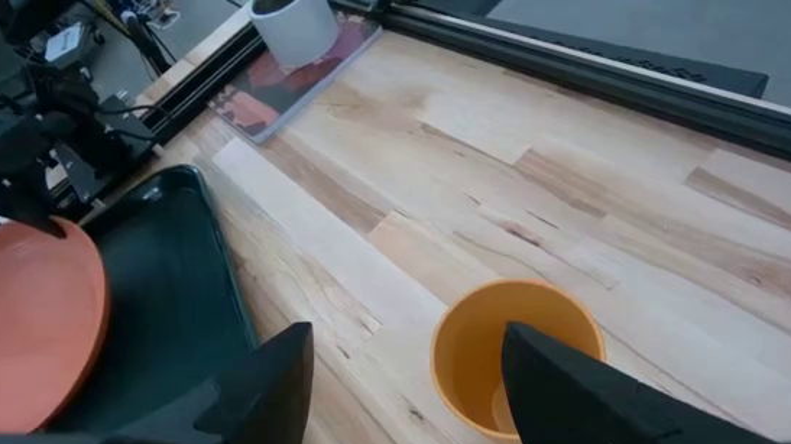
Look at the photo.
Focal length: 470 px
* **hand lateral shift for the orange-yellow cup at pixel <509, 301> (inches; positive means right):** 2.5
* **the orange-yellow cup at pixel <509, 301> forward separation from fingertips along the approach axis (inches):** 5.1
